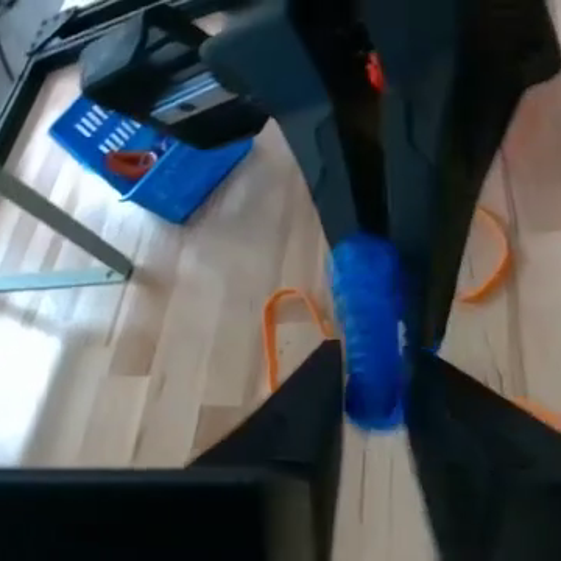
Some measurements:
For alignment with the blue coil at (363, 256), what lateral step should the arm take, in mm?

Left 2 mm.

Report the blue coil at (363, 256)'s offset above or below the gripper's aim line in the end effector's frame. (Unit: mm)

Up 26 mm.

